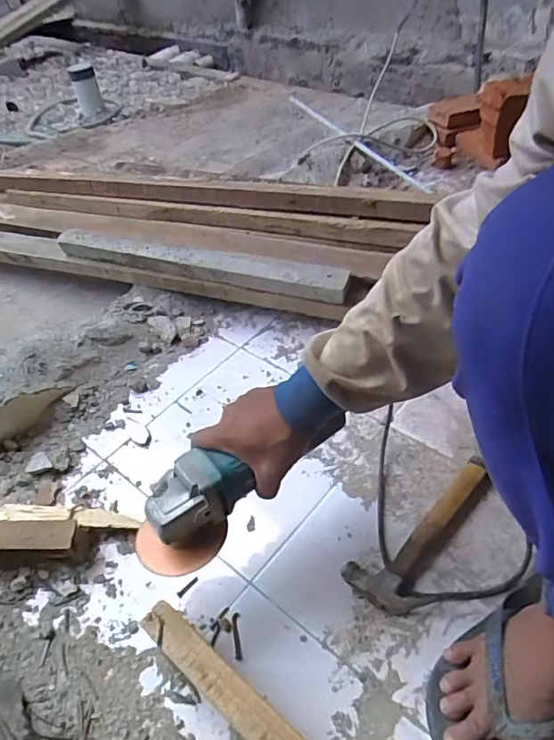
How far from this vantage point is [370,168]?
49.89 inches

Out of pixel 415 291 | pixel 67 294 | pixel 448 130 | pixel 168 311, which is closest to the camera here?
pixel 415 291

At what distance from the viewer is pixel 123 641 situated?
1.927ft

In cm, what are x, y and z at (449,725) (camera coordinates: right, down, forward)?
(16.1, 33.2, 48.4)

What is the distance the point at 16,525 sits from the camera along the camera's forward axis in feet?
2.089

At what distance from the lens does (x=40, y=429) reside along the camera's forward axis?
809 mm

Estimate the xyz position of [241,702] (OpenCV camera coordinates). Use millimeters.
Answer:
(-33, 309, 482)

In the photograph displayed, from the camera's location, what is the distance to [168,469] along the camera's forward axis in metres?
0.741

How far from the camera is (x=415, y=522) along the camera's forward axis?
0.651 metres

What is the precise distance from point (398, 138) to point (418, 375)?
1.097 m

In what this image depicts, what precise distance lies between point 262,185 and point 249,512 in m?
0.631

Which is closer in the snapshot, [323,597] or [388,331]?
[388,331]

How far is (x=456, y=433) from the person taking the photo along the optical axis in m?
0.741

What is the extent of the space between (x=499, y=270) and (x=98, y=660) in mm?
580

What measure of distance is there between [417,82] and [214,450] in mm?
2475

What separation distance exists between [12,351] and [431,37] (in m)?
2.401

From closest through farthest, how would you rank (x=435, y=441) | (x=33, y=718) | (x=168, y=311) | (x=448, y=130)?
(x=33, y=718) → (x=435, y=441) → (x=168, y=311) → (x=448, y=130)

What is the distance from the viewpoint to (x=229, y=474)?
1.692 feet

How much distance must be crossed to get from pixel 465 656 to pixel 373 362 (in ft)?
1.033

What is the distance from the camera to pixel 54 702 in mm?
547

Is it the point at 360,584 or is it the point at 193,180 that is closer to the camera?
the point at 360,584

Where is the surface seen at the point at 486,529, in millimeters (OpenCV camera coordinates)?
(257, 196, 635)

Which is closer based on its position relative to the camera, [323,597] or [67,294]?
[323,597]
